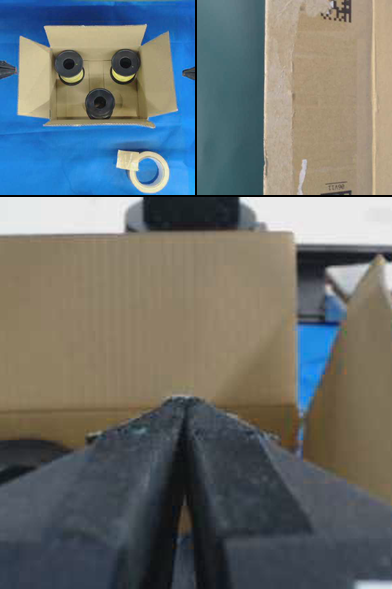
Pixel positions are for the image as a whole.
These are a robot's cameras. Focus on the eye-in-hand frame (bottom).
<question>Please tell me whether the spot at pixel (235, 495) or the spot at pixel (74, 558) is farther from the camera.</question>
<answer>spot at pixel (235, 495)</answer>
<question>How far apart, point to point, are the spot at pixel (318, 520) and the spot at pixel (390, 584), in centimetres? Just the number.</question>
<answer>1.5</answer>
<question>Depth to the spot at pixel (390, 584), please. Give it in centimetres. Just the number.</question>
<answer>7.2</answer>
